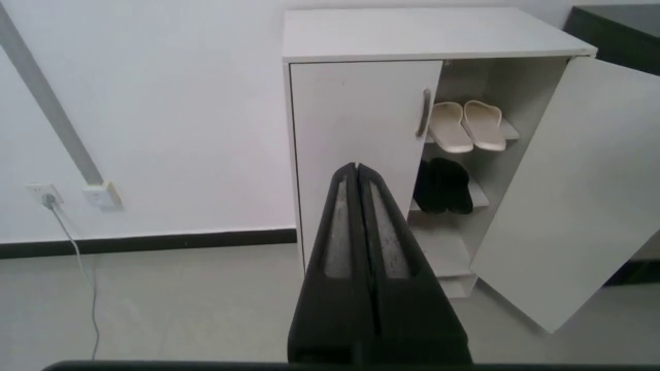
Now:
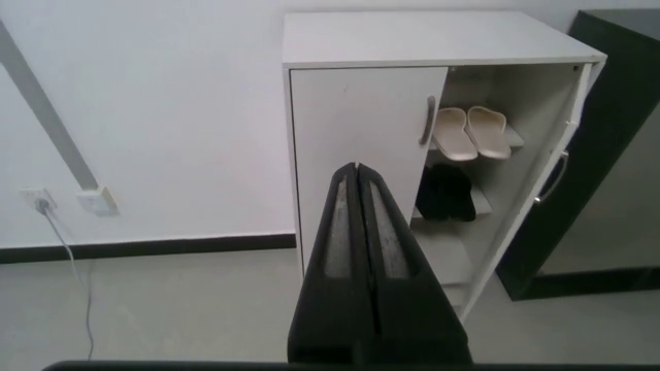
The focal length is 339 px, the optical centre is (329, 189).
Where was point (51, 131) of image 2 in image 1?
[57, 127]
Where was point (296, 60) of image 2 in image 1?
[296, 54]
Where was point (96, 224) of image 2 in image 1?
[101, 219]
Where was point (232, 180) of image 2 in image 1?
[234, 175]
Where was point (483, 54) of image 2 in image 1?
[476, 47]
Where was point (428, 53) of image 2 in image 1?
[423, 47]
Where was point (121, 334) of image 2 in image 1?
[126, 326]
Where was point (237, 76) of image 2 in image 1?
[239, 73]
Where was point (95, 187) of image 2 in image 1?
[100, 182]
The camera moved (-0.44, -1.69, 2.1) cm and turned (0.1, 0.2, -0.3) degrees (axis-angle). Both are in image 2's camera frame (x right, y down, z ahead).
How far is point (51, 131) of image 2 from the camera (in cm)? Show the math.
In image 1: (57, 127)
Lens distortion: small
Corrected for the turn = (57, 127) rotated by (-0.1, -0.2, 0.3) degrees = (55, 126)
Disparity in y = 126 − 131 = -5 px, too small to triangulate
Depth by eye ≈ 93.2 cm
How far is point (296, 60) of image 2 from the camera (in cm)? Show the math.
In image 1: (296, 54)
Lens distortion: small
Corrected for the turn = (296, 54) rotated by (-0.1, -0.2, 0.3) degrees = (296, 54)
Disparity in y = 54 − 60 = -6 px, too small to triangulate
Depth by eye ≈ 56.1 cm
